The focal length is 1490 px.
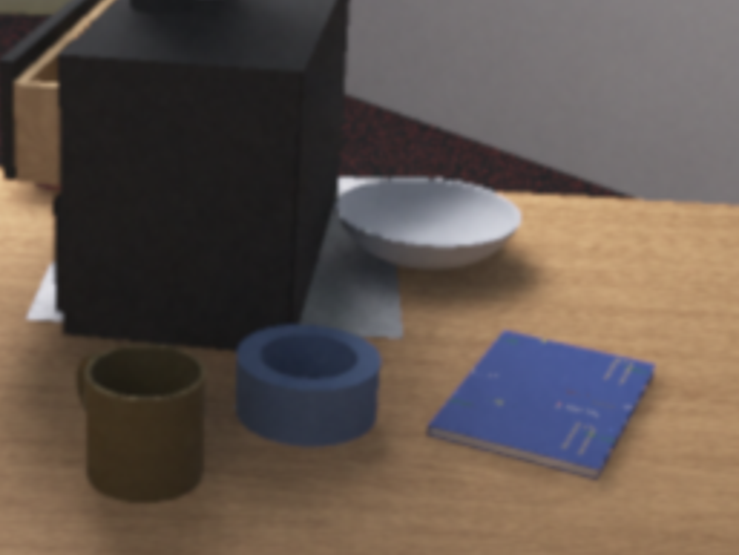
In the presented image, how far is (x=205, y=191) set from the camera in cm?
119.3

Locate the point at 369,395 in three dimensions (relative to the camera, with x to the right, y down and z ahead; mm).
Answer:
(0, 89, 1128)

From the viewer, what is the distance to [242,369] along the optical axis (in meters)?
1.12

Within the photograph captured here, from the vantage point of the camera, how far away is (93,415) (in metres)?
1.02

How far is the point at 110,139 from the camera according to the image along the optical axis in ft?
3.88

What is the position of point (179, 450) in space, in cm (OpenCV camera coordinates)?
(-13.1, 11.9, 102.2)

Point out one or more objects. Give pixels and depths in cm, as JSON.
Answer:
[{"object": "book", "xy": [544, 404], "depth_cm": 118.4}, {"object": "mug", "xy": [142, 429], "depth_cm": 100.3}]

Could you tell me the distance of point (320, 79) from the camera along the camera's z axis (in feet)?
4.25

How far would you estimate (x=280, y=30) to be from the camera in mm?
1264

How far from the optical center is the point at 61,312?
126.6cm

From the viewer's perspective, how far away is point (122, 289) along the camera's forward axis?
4.049 feet
